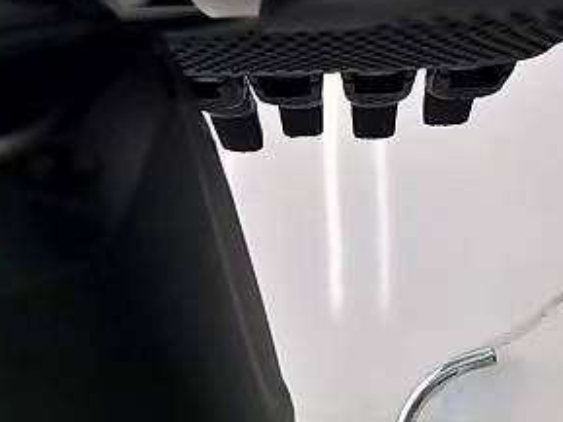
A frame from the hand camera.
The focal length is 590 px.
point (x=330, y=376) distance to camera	0.694m
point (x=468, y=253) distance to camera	0.643m
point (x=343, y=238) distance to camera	0.718m
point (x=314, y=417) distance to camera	0.693m
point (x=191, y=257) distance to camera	0.059m
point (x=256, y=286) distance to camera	0.080m
